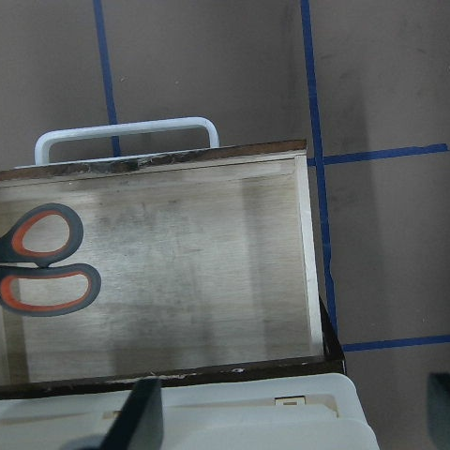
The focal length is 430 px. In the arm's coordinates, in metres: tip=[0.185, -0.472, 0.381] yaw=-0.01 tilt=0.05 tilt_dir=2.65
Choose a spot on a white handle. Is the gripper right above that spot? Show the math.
White handle: pixel (49, 138)
Going straight down, the gripper lands at: (283, 265)
Gap right in the picture ≈ -0.213 m
Gap up in the picture ≈ 0.124 m
Picture right, in the arm's axes = (cos(yaw), sin(yaw)) = (cos(-0.01), sin(-0.01)) = (1.000, -0.010)
Picture up, in the arm's axes = (-sin(yaw), cos(yaw)) = (0.010, 1.000)
Move = gap right · picture right + gap up · picture up = -0.213 · (1.000, -0.010) + 0.124 · (0.010, 1.000) = (-0.212, 0.126) m
Target = tip + move = (0.185, -0.472) + (-0.212, 0.126) = (-0.027, -0.346) m
Distance to move = √((-0.212)² + 0.126²) = 0.247 m
Lined up (within 0.02 m)? 0.247 ≥ 0.02, so no
